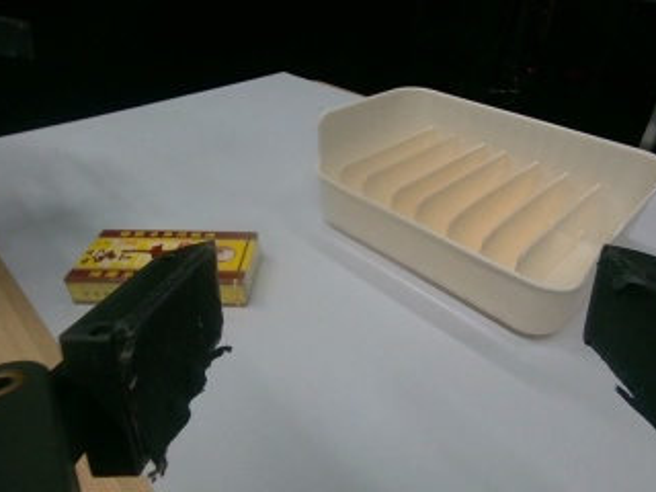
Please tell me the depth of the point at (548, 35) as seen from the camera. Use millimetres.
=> 1932 millimetres
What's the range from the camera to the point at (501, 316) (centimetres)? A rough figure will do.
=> 29 centimetres
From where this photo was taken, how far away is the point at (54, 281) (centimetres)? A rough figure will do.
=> 34 centimetres
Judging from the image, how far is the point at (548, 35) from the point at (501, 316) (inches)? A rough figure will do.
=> 83 inches
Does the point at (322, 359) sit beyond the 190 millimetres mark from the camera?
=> yes
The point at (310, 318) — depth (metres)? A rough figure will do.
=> 0.30 metres
